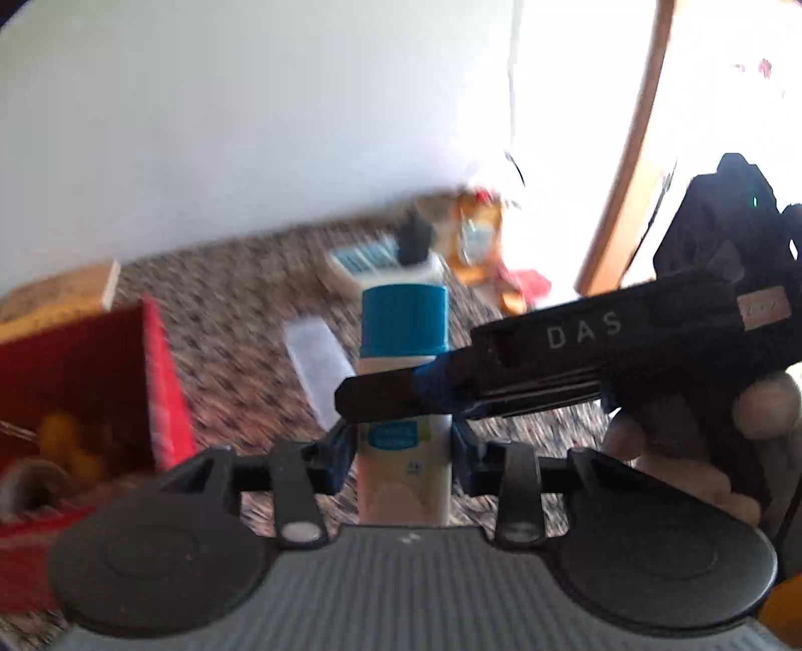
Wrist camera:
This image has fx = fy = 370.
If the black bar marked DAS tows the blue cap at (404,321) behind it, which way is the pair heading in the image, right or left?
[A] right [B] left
A

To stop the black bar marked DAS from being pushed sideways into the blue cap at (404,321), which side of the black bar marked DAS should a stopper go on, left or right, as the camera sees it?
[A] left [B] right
A

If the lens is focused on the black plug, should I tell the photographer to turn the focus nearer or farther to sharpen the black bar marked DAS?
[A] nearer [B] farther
A

